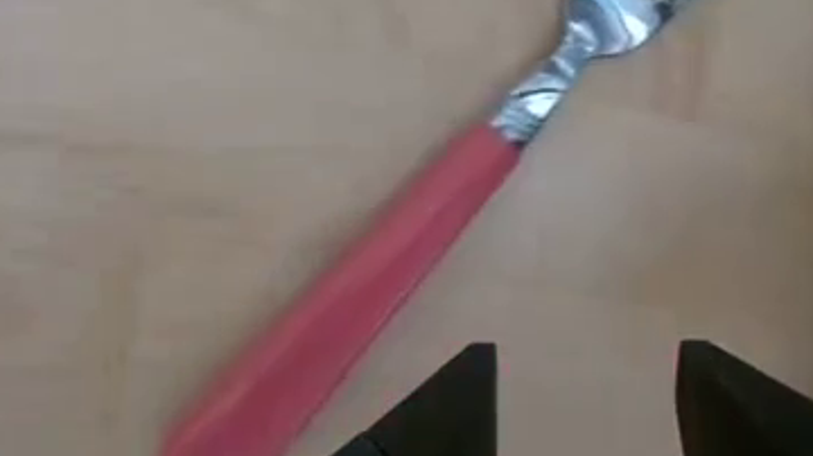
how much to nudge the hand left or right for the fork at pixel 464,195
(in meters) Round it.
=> Looks like 0.02 m left.
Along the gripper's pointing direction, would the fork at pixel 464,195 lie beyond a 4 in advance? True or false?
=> false
